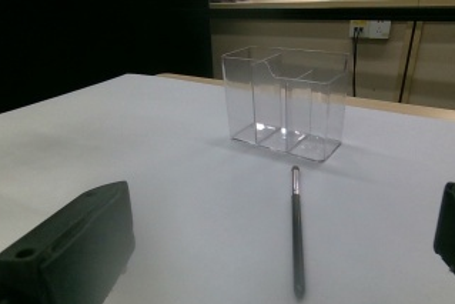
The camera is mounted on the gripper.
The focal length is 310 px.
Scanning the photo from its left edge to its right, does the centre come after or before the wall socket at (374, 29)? before
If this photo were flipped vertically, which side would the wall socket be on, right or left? right
